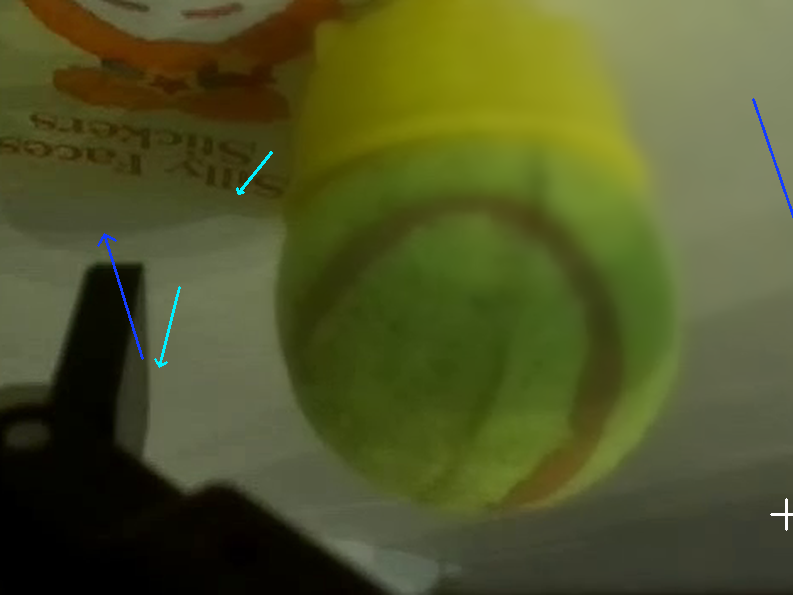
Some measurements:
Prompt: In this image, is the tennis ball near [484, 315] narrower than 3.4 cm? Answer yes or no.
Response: no

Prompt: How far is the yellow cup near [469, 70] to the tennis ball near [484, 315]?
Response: 4.5 cm

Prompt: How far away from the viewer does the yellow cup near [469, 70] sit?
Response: 19.3 cm

